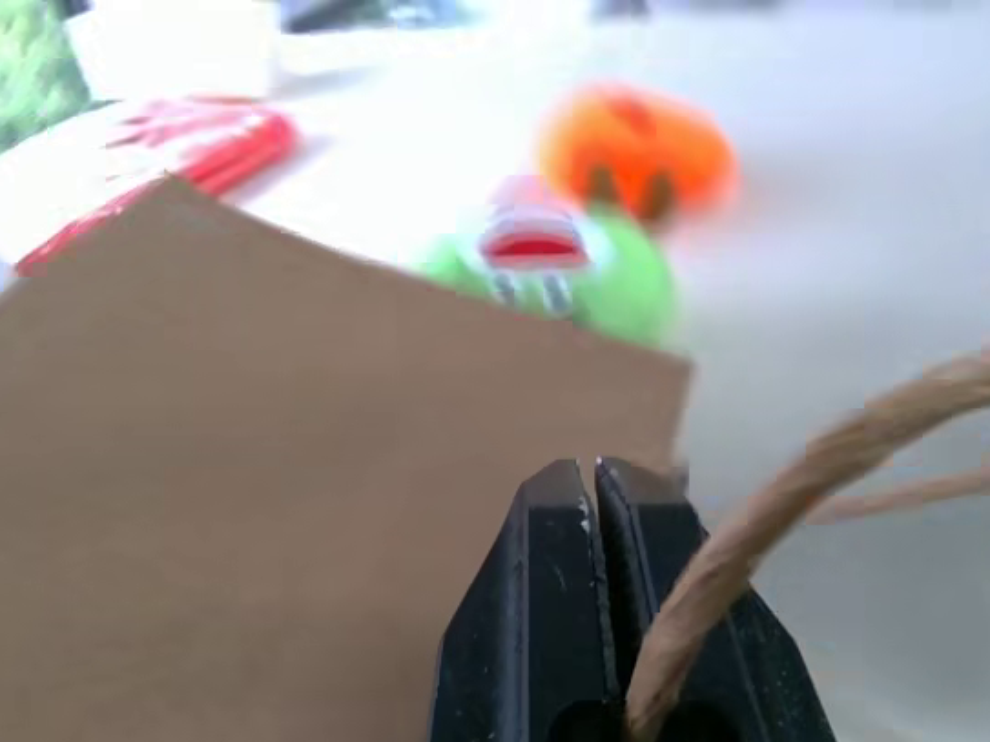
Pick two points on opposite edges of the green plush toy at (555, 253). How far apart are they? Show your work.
Physical size ≈ 7.8 cm
Opposite edges: (469, 227), (673, 289)
Size in the image = √((673 - 469)² + (289 - 227)²) = 213 px
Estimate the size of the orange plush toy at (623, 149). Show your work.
Physical size ≈ 9.1 cm
Opposite edges: (548, 126), (732, 184)
Size in the image = √((732 - 548)² + (184 - 126)²) = 193 px
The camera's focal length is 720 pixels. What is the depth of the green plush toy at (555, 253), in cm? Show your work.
Depth = focal length × physical size / size in the image = 720 × 7.8 / 213 = 26.4 cm
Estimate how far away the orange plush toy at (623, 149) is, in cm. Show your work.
Depth = focal length × physical size / size in the image = 720 × 9.1 / 193 = 33.9 cm
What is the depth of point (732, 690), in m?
0.058
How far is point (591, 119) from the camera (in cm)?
32.5
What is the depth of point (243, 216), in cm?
18.2
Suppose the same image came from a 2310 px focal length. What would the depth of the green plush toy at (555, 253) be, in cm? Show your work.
Depth = focal length × physical size / size in the image = 2310 × 7.8 / 213 = 84.6 cm
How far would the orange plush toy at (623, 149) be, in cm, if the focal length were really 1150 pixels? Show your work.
Depth = focal length × physical size / size in the image = 1150 × 9.1 / 193 = 54.2 cm
